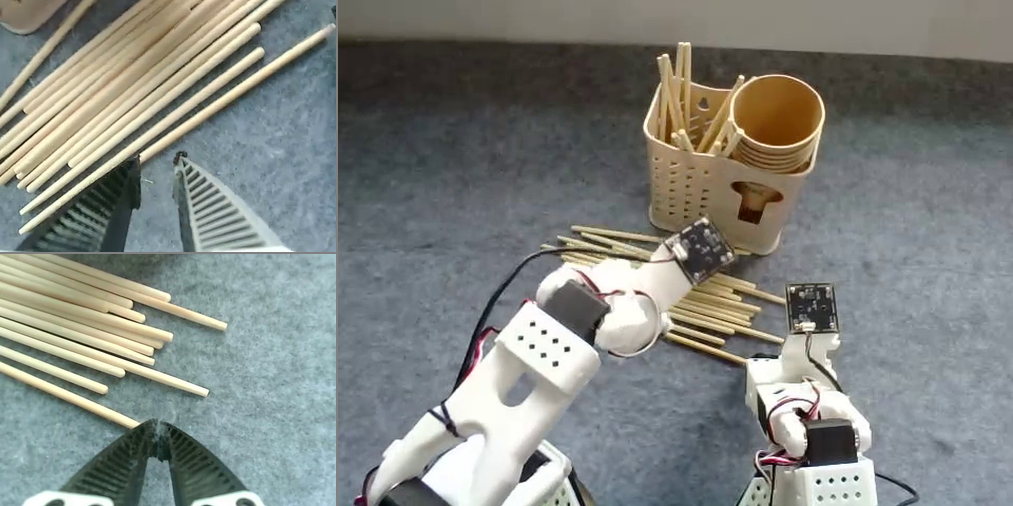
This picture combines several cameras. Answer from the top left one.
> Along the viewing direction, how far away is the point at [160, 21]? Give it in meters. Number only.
0.188
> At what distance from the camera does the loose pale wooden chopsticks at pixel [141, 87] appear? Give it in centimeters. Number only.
19.3
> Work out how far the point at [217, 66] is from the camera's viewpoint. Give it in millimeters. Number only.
190
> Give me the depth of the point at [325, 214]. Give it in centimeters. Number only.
18.5
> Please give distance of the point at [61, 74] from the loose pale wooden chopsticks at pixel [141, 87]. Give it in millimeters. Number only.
54
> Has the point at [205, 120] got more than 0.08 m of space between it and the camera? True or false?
True.
